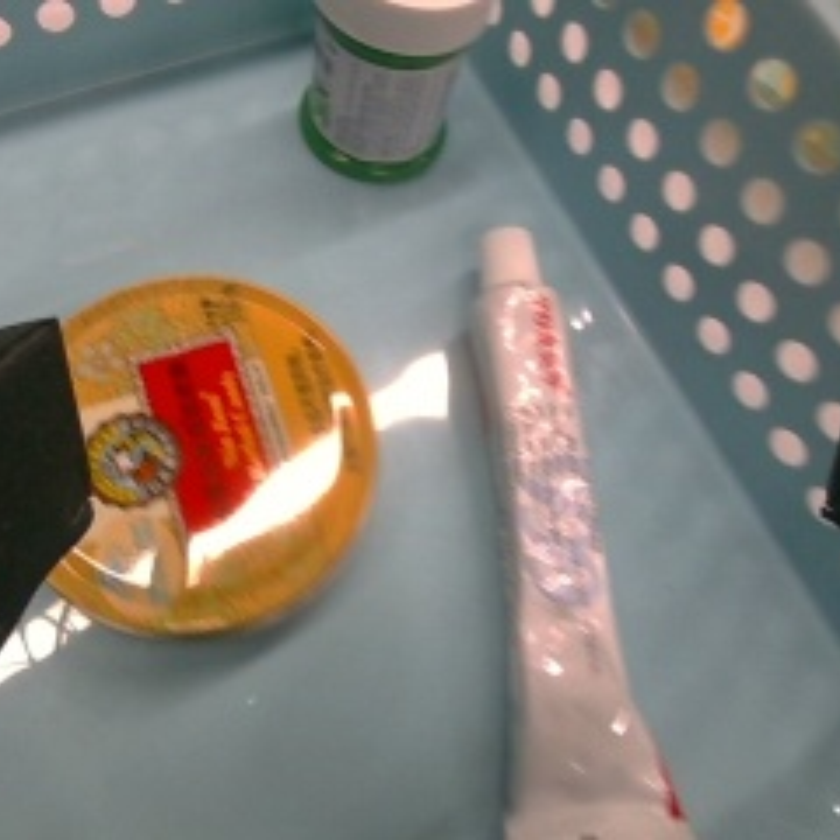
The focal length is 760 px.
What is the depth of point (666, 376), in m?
0.19
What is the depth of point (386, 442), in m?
0.17
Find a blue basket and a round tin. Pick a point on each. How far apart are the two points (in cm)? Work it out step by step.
Blue basket: pixel (642, 159), depth ≈ 17.3 cm
Round tin: pixel (215, 460), depth ≈ 14.2 cm
Gap across the image ≈ 11.2 cm
Depth gap = 17.3 - 14.2 = 3.1 cm
Straight-line distance = √(gap across the image² + depth gap²) = √(11.2² + 3.1²) = 11.6 cm
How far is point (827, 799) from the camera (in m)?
0.16
